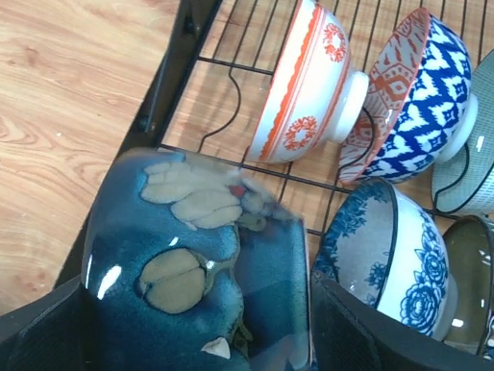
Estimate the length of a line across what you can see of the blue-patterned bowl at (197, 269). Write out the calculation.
Actual span ≈ 6.4 cm
Opposite edges: (87, 300), (307, 293)
Span in the image = √((307 − 87)² + (300 − 293)²) = 220 px
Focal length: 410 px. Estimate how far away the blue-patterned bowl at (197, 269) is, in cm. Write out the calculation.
Depth = focal length × actual span / span in the image = 410 × 6.4 / 220 = 11.9 cm
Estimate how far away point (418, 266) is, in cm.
18.1
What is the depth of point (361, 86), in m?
0.264
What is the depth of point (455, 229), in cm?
24.1
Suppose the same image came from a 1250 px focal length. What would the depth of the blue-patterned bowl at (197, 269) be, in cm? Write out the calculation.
Depth = focal length × actual span / span in the image = 1250 × 6.4 / 220 = 36.4 cm
